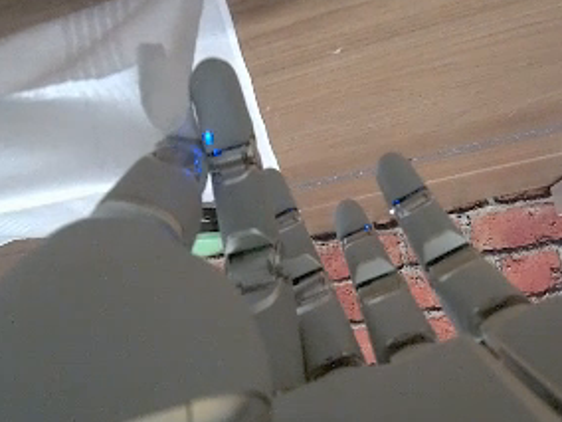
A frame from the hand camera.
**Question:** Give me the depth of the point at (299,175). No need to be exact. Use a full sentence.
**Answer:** The point at (299,175) lies at roughly 45 centimeters from the camera.

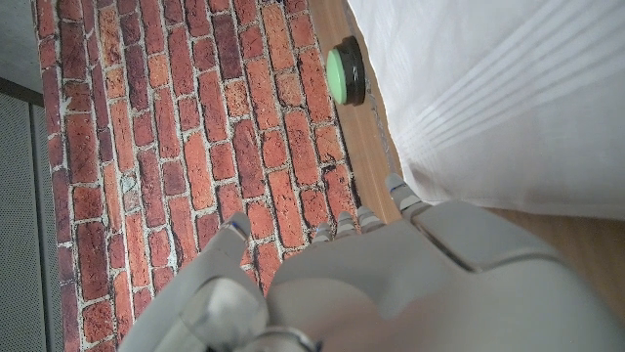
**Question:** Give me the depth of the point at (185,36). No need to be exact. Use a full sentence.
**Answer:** The point at (185,36) lies at roughly 61 centimeters from the camera.

